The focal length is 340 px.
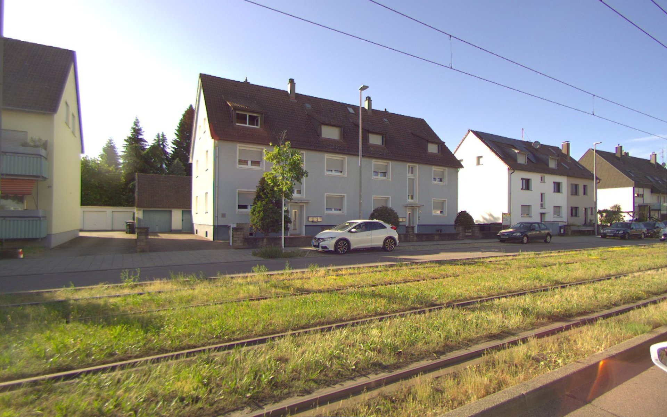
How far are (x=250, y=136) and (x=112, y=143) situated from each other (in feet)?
179

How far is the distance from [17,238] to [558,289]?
2238cm

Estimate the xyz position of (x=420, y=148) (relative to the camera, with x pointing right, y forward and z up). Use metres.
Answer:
(7.72, 31.33, 5.53)

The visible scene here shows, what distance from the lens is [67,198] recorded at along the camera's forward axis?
22.4m

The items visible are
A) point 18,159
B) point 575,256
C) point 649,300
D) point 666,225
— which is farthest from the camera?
point 666,225

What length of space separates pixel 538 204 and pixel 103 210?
167 ft

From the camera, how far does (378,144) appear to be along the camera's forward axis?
94.4ft

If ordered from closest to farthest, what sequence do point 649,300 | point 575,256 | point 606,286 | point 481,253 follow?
point 649,300
point 606,286
point 575,256
point 481,253

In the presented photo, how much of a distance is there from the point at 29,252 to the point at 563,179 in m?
49.4

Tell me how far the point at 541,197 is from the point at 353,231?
1336 inches

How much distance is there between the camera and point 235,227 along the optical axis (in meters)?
16.2

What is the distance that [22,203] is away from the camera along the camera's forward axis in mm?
16923

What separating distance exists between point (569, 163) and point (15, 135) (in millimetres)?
54641

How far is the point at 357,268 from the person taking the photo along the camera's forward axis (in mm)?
9379

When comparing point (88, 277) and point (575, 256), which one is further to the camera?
point (575, 256)

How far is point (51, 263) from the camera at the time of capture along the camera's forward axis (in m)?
10.8

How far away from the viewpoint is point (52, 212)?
18.0 m

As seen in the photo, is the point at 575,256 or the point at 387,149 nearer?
the point at 575,256

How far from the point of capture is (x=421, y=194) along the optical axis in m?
30.3

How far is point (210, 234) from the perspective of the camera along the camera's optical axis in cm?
2144

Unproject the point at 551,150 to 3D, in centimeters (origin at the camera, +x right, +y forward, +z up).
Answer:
(2938, 4659, 784)

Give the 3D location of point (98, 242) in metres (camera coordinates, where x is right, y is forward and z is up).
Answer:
(-13.32, 19.15, -1.69)
